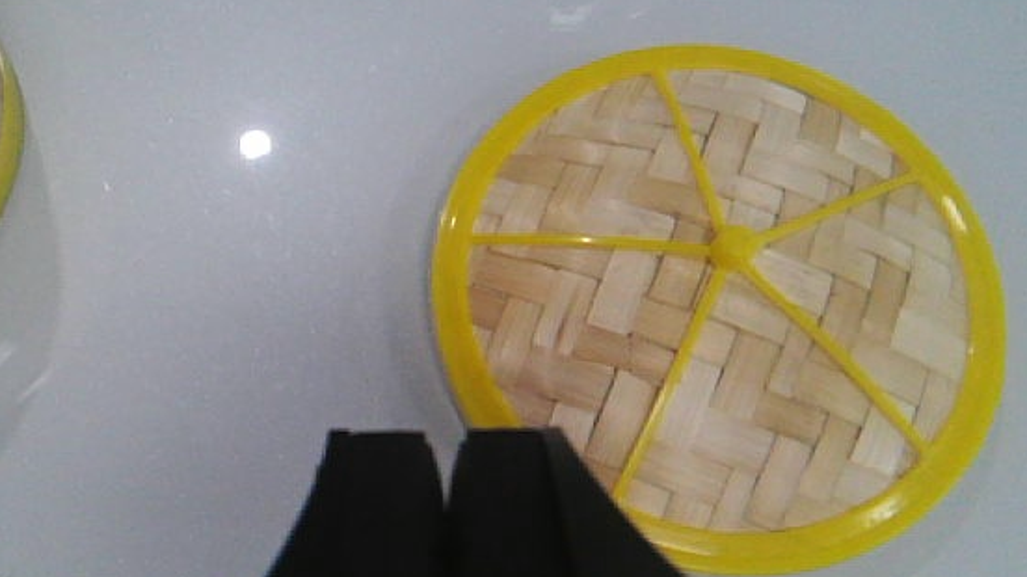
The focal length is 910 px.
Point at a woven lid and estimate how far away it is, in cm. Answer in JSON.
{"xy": [709, 268], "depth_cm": 34.3}
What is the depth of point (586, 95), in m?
0.40
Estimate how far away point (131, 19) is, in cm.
43.5
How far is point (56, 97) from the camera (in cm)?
41.8
